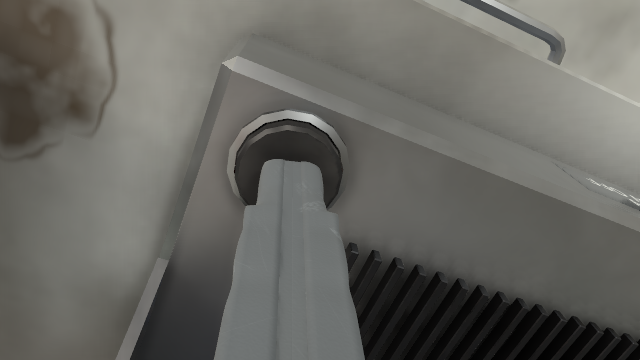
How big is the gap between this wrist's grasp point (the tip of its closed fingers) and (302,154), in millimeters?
13

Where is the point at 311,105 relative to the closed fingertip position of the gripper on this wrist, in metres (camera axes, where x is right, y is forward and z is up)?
(0.008, 0.010, 0.030)

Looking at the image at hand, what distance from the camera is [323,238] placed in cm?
11.7

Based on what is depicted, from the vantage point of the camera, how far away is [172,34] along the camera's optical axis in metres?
0.239

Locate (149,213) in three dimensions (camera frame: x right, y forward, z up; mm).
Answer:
(-110, 285, -22)

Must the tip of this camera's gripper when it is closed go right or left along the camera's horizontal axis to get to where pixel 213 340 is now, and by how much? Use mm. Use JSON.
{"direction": "left", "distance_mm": 44}

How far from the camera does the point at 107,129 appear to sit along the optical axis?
10.23 inches

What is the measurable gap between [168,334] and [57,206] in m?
0.121

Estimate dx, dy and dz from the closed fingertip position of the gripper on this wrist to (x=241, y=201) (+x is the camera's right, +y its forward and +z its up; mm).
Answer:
(-23, 24, -9)

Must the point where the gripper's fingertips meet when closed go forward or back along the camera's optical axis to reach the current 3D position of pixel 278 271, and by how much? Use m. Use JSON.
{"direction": "back", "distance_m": 0.066}

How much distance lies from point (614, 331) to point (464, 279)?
0.093 metres

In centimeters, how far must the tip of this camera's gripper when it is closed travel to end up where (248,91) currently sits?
4.0

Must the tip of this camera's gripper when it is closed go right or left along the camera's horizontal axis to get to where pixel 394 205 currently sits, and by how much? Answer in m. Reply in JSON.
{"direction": "right", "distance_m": 0.045}

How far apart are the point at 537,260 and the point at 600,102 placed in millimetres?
119

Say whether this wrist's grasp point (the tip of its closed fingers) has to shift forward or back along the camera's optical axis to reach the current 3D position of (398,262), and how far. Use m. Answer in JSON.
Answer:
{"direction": "forward", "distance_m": 0.040}

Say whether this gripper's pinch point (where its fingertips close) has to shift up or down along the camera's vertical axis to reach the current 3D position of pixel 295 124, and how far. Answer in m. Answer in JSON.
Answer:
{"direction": "up", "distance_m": 0.022}

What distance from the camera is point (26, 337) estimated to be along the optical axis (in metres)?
0.323

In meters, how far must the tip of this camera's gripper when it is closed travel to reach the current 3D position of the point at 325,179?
0.018

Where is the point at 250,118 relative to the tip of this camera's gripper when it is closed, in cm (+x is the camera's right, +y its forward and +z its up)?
(-1.7, 1.1, 2.5)

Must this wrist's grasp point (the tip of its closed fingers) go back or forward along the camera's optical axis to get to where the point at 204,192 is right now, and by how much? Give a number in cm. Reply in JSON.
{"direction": "forward", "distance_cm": 2.4}
